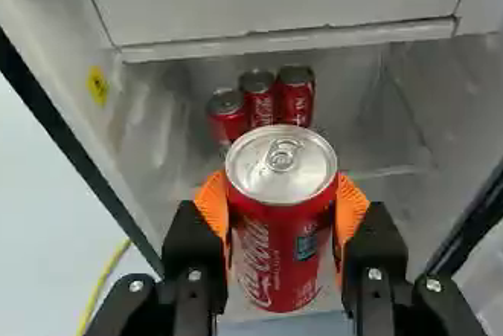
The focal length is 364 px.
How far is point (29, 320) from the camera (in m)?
0.789
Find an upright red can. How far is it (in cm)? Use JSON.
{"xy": [282, 238], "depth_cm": 14.9}
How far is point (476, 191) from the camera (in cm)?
45.8
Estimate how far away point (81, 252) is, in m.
0.887
